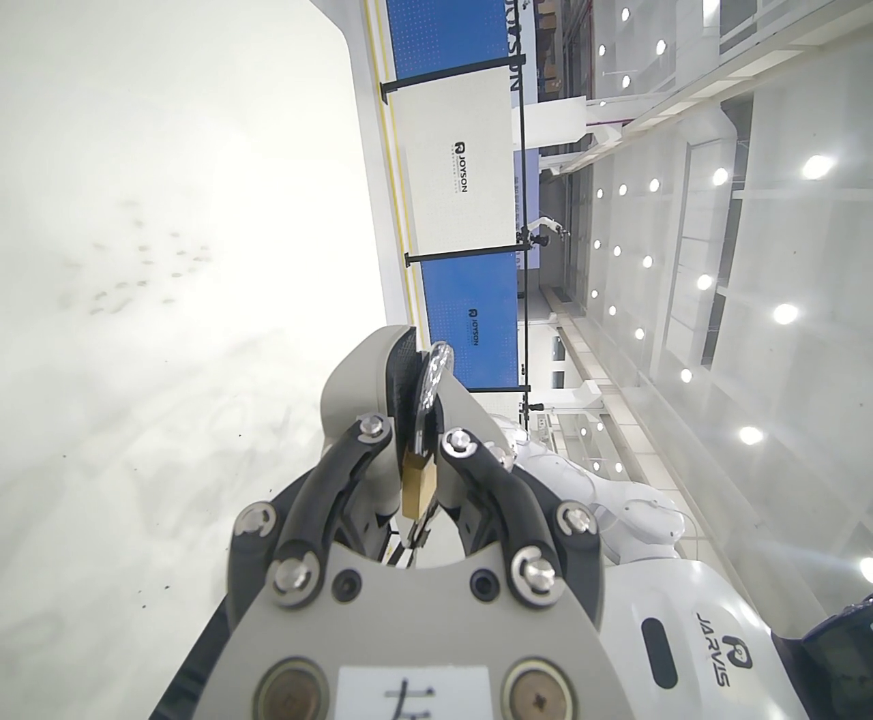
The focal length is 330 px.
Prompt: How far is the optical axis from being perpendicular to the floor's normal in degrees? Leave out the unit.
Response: 10

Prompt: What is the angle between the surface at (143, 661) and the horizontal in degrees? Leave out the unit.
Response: 0

